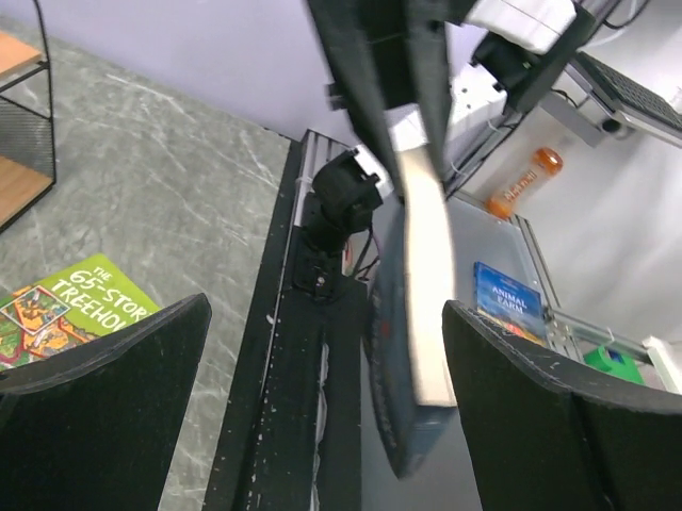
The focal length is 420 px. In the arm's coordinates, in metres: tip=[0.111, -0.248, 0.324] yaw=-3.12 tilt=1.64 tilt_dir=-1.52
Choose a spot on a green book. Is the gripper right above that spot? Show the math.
Green book: at (88, 300)
Where the gripper would land: (181, 505)
Offset right in the image ≈ -0.135 m
Offset up in the image ≈ 0.157 m
Image right, in the arm's axes = (cos(yaw), sin(yaw)) = (cos(-3.12), sin(-3.12)) = (-1.000, -0.022)
Image up, in the arm's axes = (-sin(yaw), cos(yaw)) = (0.022, -1.000)
Move = offset right * image right + offset up * image up = -0.135 * (-1.000, -0.022) + 0.157 * (0.022, -1.000) = (0.138, -0.154) m
Target = tip + move = (0.111, -0.248) + (0.138, -0.154) = (0.249, -0.402) m
Length of the move = sqrt(0.138^2 + (-0.154)^2) = 0.207 m
Lined up (within 0.02 m)? 0.207 >= 0.02, so no
